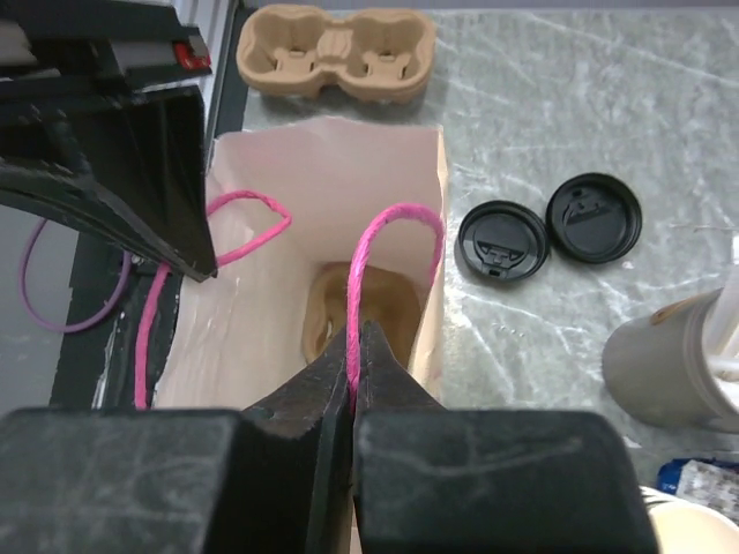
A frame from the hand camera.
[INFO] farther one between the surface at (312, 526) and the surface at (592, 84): the surface at (592, 84)
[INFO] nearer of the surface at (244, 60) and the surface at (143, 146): the surface at (143, 146)
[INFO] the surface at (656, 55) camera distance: 0.535 metres
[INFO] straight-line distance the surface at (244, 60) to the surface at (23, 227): 0.318 metres
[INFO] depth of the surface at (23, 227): 0.515 metres
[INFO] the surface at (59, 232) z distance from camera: 0.511 metres
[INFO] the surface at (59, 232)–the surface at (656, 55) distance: 0.726 metres
